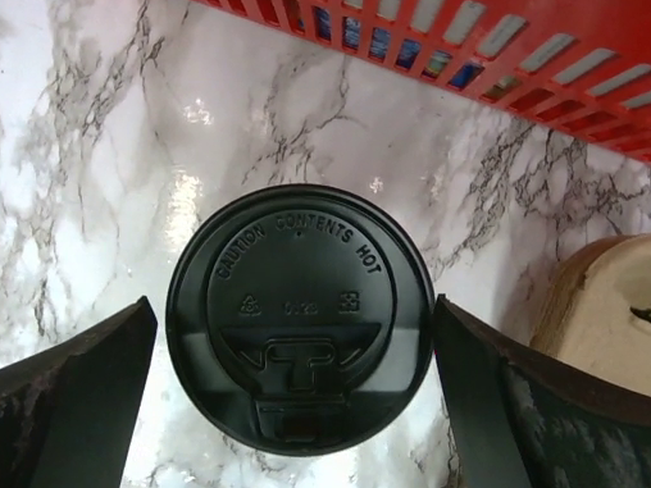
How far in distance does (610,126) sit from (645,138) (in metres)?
0.019

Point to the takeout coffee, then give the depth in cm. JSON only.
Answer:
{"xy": [300, 282], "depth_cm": 14.5}

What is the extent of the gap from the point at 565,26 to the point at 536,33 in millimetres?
12

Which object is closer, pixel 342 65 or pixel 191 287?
pixel 191 287

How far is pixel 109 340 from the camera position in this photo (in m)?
0.112

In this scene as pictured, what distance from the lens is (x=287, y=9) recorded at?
0.235 meters

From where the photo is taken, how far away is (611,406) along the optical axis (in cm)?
7.0

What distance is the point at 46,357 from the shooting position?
98 mm

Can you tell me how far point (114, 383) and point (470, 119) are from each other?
0.233m

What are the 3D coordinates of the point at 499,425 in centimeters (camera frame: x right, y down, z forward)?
(3.3, 3.5, 9.6)

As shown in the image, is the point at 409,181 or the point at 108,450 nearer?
the point at 108,450

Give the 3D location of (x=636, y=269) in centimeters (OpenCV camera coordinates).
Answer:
(13.2, 1.1, 21.5)

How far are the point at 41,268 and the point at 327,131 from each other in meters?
0.176

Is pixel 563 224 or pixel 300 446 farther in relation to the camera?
pixel 563 224

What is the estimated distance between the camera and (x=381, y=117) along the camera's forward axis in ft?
0.920

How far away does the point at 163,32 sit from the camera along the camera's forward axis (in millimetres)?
282

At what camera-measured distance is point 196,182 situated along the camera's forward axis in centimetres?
27.8

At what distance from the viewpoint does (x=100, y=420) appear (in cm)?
10.7

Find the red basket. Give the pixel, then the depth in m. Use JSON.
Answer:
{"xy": [568, 0], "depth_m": 0.147}
